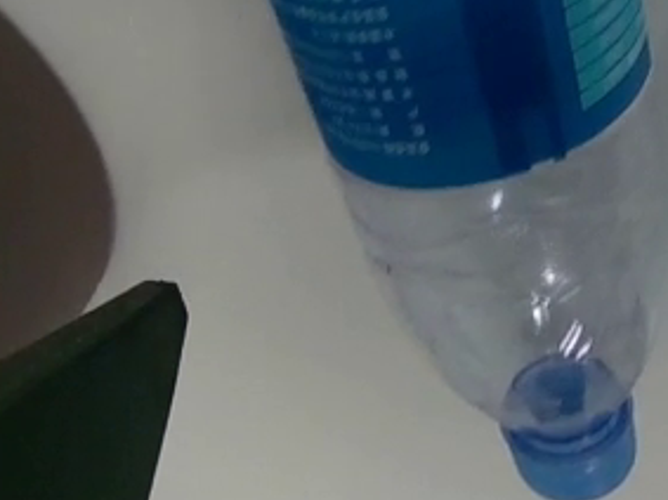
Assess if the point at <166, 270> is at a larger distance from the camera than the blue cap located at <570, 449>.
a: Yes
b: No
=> a: Yes
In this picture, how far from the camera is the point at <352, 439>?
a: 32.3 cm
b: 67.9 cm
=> a: 32.3 cm
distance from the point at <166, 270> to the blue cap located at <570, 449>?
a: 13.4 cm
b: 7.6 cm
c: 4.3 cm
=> a: 13.4 cm
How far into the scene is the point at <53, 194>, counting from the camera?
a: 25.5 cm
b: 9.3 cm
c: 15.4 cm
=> a: 25.5 cm
